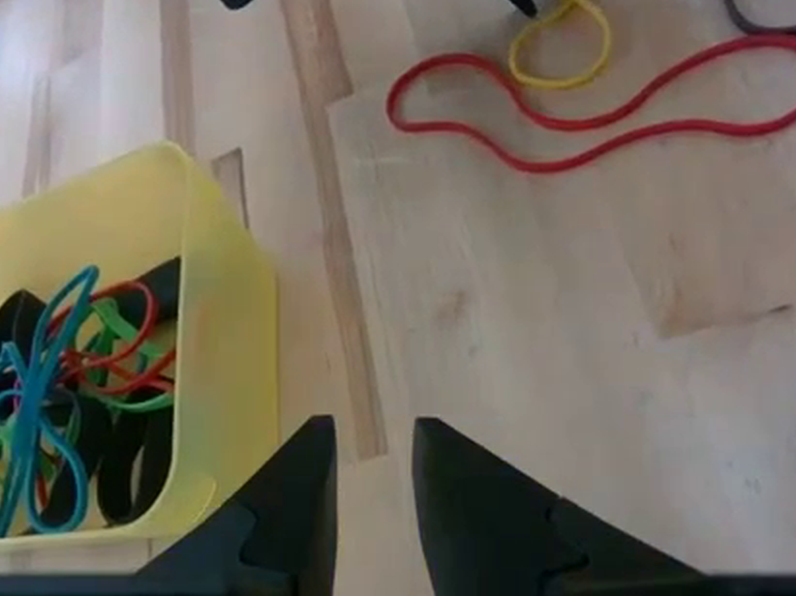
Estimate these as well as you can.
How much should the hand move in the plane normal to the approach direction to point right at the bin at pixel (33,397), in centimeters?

Left 11 cm, down 4 cm

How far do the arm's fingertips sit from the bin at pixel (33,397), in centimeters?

Roughly 16 cm

